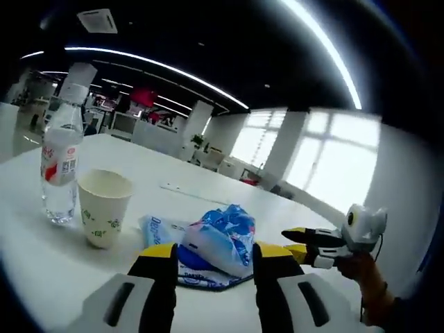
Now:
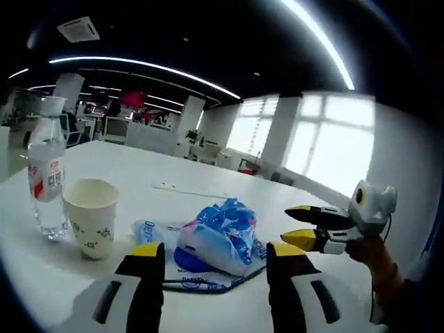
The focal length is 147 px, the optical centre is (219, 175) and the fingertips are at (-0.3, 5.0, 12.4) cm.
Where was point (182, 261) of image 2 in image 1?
[184, 258]
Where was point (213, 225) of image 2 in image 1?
[218, 226]
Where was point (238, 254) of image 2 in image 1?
[238, 256]
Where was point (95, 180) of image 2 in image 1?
[110, 171]
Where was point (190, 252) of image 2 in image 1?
[193, 251]
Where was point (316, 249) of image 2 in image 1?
[307, 262]
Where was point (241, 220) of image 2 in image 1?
[241, 226]
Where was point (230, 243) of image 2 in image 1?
[232, 244]
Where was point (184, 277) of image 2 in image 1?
[186, 273]
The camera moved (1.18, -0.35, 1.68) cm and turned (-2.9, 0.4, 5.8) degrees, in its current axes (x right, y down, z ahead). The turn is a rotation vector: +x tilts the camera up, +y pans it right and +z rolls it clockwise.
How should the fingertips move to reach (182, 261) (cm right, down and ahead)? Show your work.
In image 1: (184, 258)
Lens distortion: too large to triangulate
Depth ~ 16.6 cm
Right of the camera ~ -5.0 cm
Down from the camera ~ 11.4 cm
From the fingertips = (right, down, depth) - fingertips = (-5.0, 11.4, 16.6) - (-0.3, 5.0, 12.4) = (-4.7, 6.4, 4.2) cm
Would the fingertips close on that exact spot? no
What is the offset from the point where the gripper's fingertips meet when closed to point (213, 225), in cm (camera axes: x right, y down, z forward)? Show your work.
In image 1: (218, 226)
Lens distortion: small
With the camera's turn undone = (218, 226) rotated by (2.9, -0.4, -5.8) degrees = (222, 218)
Parallax in x = 222 - 213 = 9 px, too small to triangulate
Depth ~ 18.5 cm
Right of the camera ~ -0.9 cm
Down from the camera ~ 6.7 cm
From the fingertips = (right, down, depth) - fingertips = (-0.9, 6.7, 18.5) - (-0.3, 5.0, 12.4) = (-0.6, 1.7, 6.1) cm
Would the fingertips close on that exact spot? no
